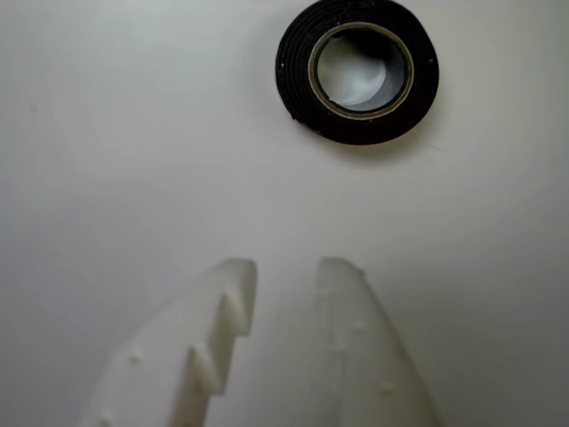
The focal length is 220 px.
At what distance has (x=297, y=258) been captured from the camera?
0.167m

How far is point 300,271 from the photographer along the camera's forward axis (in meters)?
0.166

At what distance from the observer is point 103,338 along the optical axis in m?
0.168

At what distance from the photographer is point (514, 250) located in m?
0.167

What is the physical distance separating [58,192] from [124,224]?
5.7 cm

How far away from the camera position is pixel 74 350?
16.7 cm

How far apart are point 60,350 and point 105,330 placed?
0.038 metres

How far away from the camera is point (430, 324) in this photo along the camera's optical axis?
16.7 cm

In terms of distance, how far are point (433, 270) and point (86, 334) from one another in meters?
0.271

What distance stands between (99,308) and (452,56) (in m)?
0.334

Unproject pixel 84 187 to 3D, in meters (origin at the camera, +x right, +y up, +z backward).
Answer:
(-0.149, 0.020, -0.167)

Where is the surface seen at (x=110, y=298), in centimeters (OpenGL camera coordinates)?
(-12.8, -6.5, -16.7)

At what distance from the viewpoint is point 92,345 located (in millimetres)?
167

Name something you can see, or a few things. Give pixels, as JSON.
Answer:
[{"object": "roll", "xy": [357, 69]}]

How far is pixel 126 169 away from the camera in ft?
0.552
